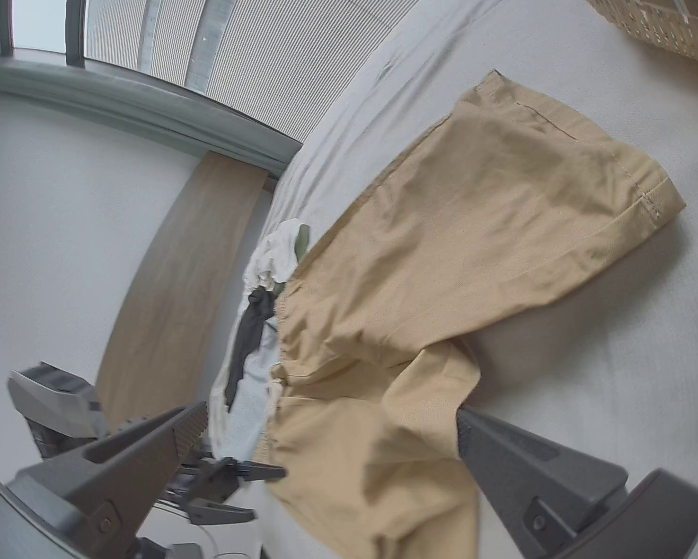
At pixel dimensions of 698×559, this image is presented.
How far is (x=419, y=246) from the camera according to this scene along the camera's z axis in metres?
0.181

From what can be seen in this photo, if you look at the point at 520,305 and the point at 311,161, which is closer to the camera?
the point at 520,305

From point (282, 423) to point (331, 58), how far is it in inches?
52.13

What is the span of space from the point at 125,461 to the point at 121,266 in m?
1.212

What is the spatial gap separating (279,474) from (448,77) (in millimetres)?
566

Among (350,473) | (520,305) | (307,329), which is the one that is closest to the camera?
(520,305)

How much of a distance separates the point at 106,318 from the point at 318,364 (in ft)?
3.433

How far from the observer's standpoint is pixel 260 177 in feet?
4.304

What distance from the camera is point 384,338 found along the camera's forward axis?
168mm

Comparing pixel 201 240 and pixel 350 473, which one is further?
pixel 201 240

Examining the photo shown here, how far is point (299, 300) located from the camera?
394 mm

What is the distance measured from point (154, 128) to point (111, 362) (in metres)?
1.246

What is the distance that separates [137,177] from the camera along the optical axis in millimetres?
961

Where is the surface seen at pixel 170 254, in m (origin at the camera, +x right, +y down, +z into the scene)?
(-0.781, -0.113, 0.907)

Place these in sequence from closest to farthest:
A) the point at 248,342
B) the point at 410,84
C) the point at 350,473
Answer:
the point at 350,473 → the point at 410,84 → the point at 248,342

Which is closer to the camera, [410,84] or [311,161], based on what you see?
[410,84]

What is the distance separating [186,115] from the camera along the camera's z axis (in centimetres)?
94.8

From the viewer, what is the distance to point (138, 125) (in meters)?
0.941

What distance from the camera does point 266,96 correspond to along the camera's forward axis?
103.2 centimetres

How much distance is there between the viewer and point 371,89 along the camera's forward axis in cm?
53.2

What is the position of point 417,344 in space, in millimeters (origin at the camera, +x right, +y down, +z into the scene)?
(41, 38, 141)

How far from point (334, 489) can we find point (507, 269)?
0.241m

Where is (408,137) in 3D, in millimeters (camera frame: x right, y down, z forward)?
(85, -195, 310)
